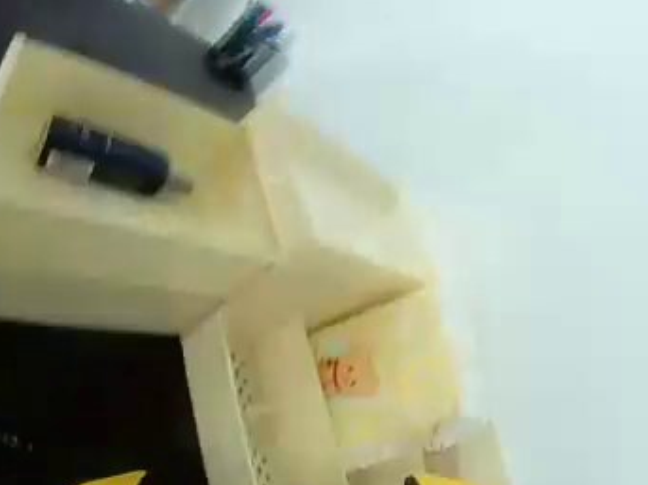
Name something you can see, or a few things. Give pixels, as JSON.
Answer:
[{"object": "cream organizer", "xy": [318, 363]}]

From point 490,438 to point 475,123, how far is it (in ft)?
1.069

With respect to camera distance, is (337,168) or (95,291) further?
(337,168)

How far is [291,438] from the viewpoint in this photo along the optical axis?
28.4 cm

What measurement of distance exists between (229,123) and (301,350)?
0.186m

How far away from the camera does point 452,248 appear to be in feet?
1.311

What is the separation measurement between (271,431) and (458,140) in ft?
1.158

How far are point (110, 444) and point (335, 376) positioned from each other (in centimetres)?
18.9

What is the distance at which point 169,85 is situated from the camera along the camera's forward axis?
485 mm

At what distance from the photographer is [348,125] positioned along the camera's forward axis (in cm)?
52.9

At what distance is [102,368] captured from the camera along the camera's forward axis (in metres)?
0.229

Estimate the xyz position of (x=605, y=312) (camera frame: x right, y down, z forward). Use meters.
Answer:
(0.251, 0.051, 0.287)

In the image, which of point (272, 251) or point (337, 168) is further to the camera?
point (337, 168)

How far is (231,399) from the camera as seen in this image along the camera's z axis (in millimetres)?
244

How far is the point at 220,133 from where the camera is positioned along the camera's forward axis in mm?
298

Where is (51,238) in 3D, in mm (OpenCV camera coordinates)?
(-125, -6, 155)

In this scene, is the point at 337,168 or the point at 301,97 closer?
the point at 337,168

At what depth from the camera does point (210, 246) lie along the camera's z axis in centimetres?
20.9
